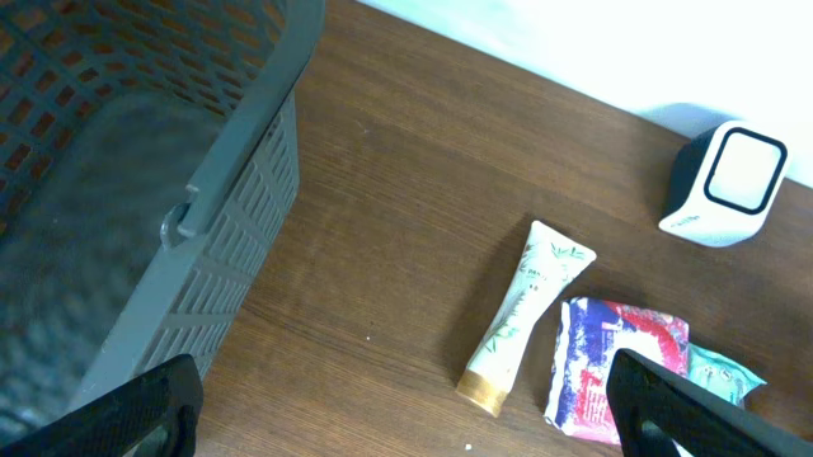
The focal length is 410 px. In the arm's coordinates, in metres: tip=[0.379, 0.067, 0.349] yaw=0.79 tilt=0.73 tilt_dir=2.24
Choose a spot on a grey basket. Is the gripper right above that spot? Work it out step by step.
Grey basket: pixel (150, 166)
Going straight down, the gripper lands at: (370, 348)
Error right in the image ≈ -0.234 m
Error up in the image ≈ 0.181 m
Image right, in the arm's axes = (cos(yaw), sin(yaw)) = (cos(0.79), sin(0.79)) = (0.704, 0.710)
Image up, in the arm's axes = (-sin(yaw), cos(yaw)) = (-0.710, 0.704)
Move = error right · image right + error up · image up = -0.234 · (0.704, 0.710) + 0.181 · (-0.710, 0.704) = (-0.293, -0.039) m
Target = tip + move = (0.379, 0.067) + (-0.293, -0.039) = (0.086, 0.028) m
Length of the move = √((-0.293)² + (-0.039)²) = 0.296 m
Lined up (within 0.02 m)? 0.296 ≥ 0.02, so no
